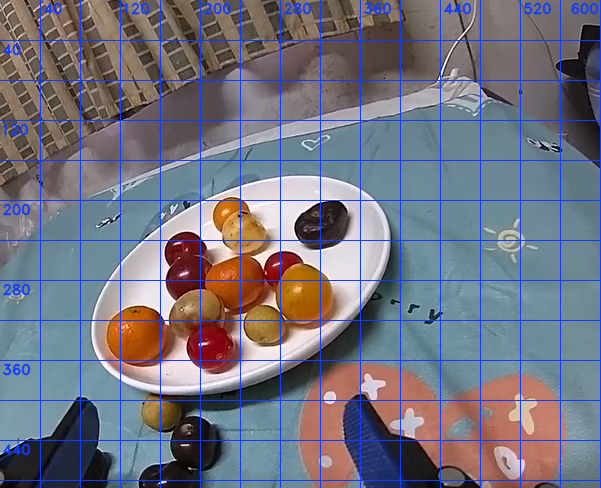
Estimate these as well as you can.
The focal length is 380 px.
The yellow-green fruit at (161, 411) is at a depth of 21.0 centimeters.
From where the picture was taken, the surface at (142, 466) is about 19.3 centimeters away.
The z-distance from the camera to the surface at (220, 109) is 105.7 centimeters.
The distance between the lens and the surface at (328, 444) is 18.2 centimeters.
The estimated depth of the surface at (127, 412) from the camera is 23.3 centimeters.
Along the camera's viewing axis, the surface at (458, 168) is 35.1 centimeters out.
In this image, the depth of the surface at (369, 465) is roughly 9.2 centimeters.
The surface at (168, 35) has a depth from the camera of 81.5 centimeters.
